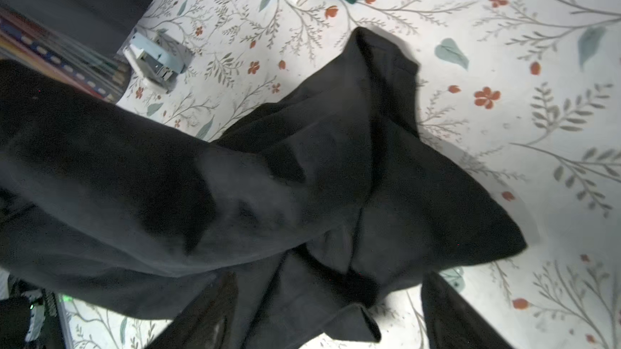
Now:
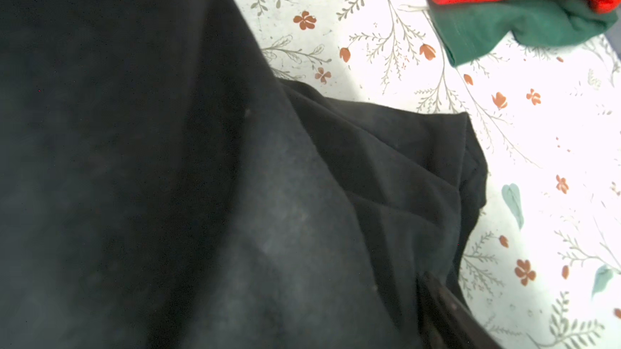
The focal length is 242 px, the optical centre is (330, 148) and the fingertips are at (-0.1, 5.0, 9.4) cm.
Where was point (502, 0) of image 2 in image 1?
out of view
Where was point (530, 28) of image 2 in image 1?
out of view
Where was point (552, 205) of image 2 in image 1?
[495, 25]
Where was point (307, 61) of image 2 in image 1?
[264, 88]
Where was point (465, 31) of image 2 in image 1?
out of view
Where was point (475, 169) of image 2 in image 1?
[388, 56]
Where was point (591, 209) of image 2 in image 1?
out of view
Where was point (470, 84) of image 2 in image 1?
[373, 1]
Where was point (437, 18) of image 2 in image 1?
out of view
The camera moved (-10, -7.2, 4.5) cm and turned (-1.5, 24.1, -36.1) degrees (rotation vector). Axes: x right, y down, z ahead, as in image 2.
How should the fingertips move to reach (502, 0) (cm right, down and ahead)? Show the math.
Same point in image 1: out of view, so can't triangulate
Depth by eye ≈ 19.6 cm
Right of the camera ≈ 14.0 cm
Down from the camera ≈ -11.2 cm
From the fingertips = (right, down, depth) − fingertips = (14.0, -11.2, 19.6) − (-0.1, 5.0, 9.4) = (14.1, -16.2, 10.2) cm
Would closing now pinch that exact spot? no
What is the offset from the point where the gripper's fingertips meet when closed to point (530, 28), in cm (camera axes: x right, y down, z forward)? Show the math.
Same point in image 1: out of view, so can't triangulate
Depth by eye ≈ 20.9 cm
Right of the camera ≈ 17.3 cm
Down from the camera ≈ -9.7 cm
From the fingertips = (right, down, depth) − fingertips = (17.3, -9.7, 20.9) − (-0.1, 5.0, 9.4) = (17.4, -14.7, 11.5) cm
Would closing now pinch that exact spot? no
